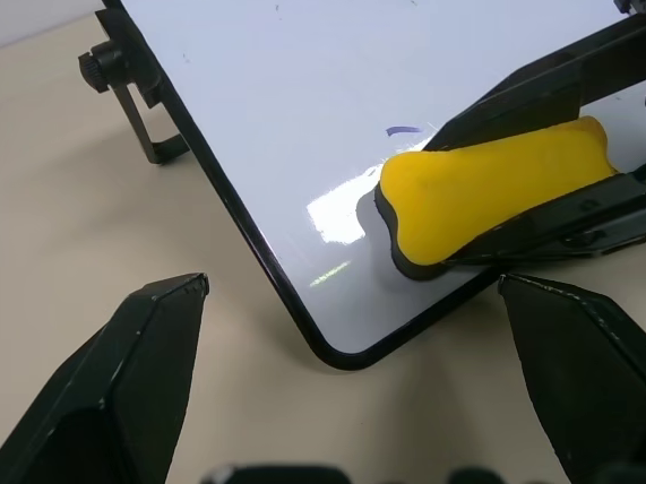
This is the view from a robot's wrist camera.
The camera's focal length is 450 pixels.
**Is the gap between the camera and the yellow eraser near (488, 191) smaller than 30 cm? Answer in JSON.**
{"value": true}

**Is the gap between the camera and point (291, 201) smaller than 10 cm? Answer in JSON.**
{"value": false}

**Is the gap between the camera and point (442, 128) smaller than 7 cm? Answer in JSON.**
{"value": false}

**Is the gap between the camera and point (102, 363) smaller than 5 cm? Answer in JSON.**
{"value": false}

